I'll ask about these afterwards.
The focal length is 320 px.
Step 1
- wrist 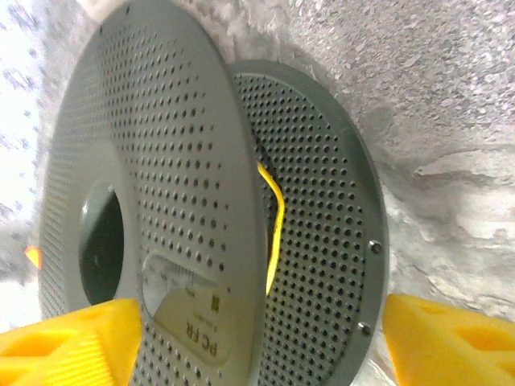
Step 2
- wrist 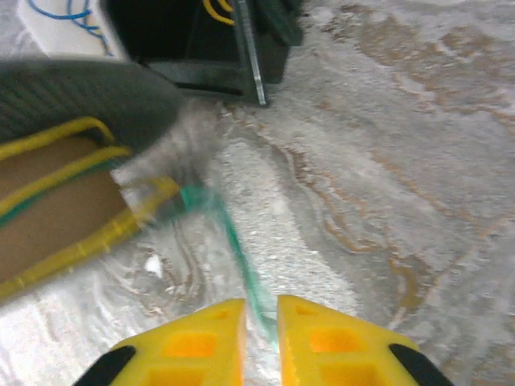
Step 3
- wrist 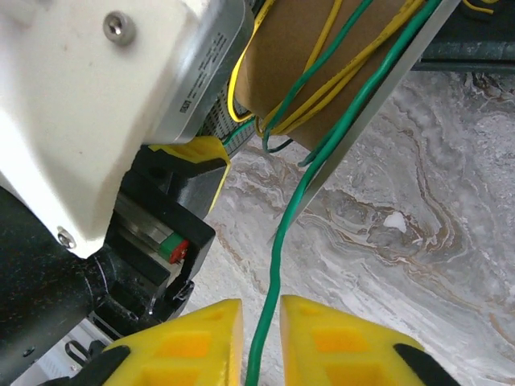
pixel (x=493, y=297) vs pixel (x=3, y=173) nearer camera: Pixel (x=3, y=173).
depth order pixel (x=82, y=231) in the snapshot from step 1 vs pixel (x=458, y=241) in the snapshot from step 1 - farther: Pixel (x=82, y=231) in the snapshot from step 1.
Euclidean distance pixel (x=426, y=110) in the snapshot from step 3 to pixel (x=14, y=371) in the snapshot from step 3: 0.350 m.
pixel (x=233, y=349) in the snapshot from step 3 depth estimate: 0.069 m.
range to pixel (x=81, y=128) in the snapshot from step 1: 0.147 m.
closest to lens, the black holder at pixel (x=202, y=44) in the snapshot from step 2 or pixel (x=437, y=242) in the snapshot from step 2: Pixel (x=437, y=242) in the snapshot from step 2.
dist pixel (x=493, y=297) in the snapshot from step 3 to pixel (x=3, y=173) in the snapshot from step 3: 0.333 m.
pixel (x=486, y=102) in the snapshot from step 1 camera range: 0.094 m.
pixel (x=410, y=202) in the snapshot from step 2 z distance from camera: 0.179 m.
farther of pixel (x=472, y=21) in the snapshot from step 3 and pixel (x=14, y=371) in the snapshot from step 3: Pixel (x=472, y=21) in the snapshot from step 3.
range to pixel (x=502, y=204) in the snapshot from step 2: 0.158 m.
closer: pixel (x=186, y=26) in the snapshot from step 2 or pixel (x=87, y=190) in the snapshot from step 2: Pixel (x=87, y=190) in the snapshot from step 2.
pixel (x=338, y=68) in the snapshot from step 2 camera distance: 0.207 m.
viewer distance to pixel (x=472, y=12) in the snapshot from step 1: 0.098 m.
